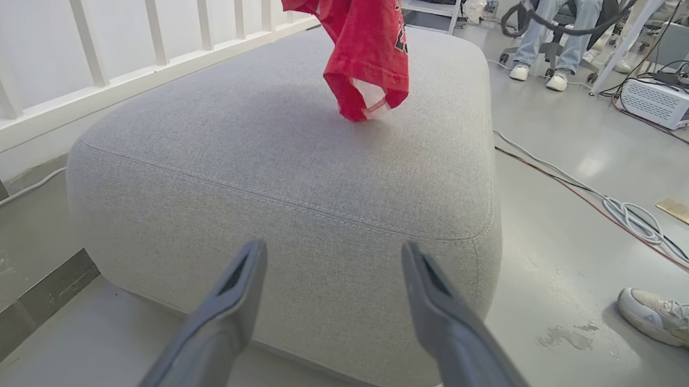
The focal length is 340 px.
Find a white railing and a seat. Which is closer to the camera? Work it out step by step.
White railing: at (86, 91), depth ≈ 67.0 cm
Seat: at (294, 166), depth ≈ 35.5 cm
Compare the depths: 35.5 < 67.0
Answer: seat
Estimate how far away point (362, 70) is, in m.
0.32
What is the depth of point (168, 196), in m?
0.36
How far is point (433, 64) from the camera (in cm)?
63.9
